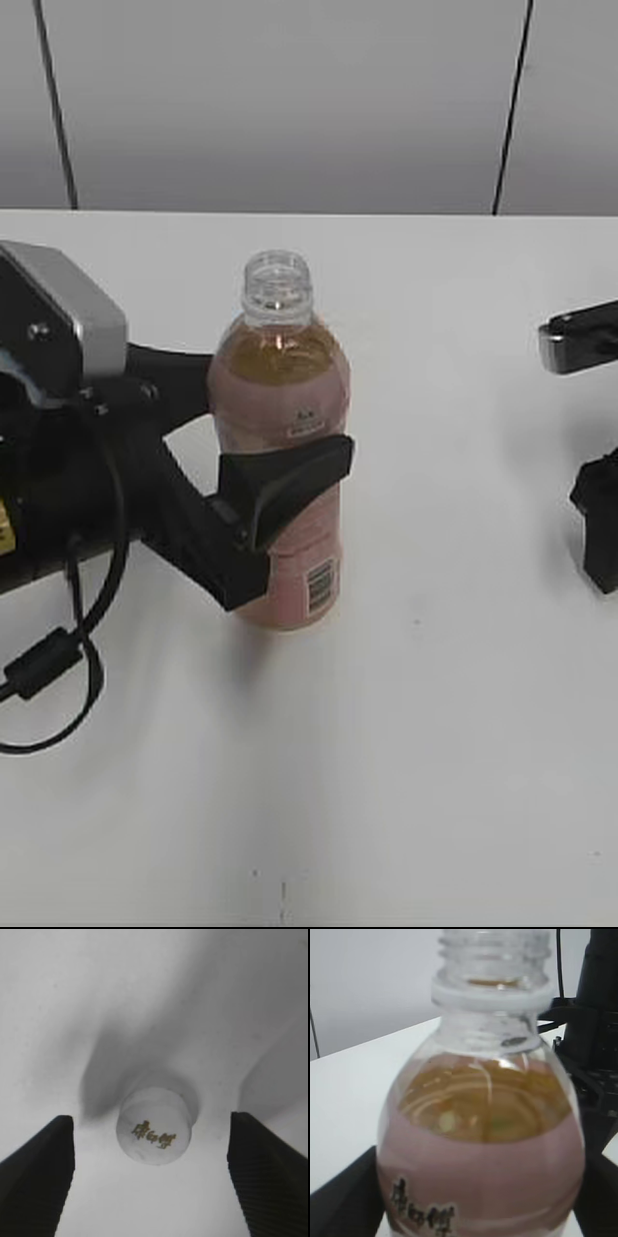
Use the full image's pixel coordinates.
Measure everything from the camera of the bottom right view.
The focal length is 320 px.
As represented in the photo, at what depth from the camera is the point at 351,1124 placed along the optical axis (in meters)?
0.298

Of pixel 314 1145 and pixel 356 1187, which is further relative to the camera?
pixel 314 1145

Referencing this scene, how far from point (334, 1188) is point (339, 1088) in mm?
280

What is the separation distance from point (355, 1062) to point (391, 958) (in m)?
0.225

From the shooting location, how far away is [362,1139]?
28.1 centimetres

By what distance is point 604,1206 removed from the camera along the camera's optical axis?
9.2 centimetres

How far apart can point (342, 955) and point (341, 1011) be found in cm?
8.2

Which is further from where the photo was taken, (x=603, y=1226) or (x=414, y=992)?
(x=414, y=992)

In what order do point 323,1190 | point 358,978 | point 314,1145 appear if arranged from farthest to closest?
point 358,978
point 314,1145
point 323,1190

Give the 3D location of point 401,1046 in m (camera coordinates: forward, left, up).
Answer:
(0.449, 0.088, 0.052)

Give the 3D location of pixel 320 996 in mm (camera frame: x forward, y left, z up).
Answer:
(469, 208, 126)

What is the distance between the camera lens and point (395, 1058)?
0.417 m

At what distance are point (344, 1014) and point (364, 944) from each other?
11.1cm

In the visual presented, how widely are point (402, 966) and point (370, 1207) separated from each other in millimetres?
520

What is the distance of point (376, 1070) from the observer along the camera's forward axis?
1.265 ft

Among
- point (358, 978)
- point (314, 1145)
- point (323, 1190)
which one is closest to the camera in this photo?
point (323, 1190)

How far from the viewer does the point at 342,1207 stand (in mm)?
84

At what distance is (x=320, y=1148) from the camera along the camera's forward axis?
271mm

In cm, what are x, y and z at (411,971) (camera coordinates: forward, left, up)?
(57.5, 9.4, 20.1)

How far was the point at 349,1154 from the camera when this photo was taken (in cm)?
26.7

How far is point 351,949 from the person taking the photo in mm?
476

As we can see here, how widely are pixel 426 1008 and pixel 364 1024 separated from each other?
0.139 metres

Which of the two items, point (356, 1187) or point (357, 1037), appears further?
point (357, 1037)
